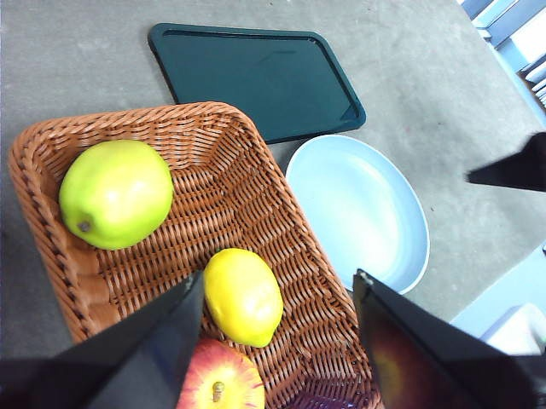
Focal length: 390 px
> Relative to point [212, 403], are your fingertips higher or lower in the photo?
higher
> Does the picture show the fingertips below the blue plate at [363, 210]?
yes
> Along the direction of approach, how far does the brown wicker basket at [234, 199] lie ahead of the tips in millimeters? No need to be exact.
~236 millimeters
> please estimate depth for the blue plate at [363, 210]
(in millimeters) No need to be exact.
~475 millimeters
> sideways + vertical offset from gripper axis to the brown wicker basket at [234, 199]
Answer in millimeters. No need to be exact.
left by 44 millimeters and down by 54 millimeters
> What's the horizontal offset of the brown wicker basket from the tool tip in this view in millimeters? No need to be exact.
left by 44 millimeters
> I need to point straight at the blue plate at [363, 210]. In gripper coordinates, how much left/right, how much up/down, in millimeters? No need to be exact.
right by 102 millimeters and down by 101 millimeters
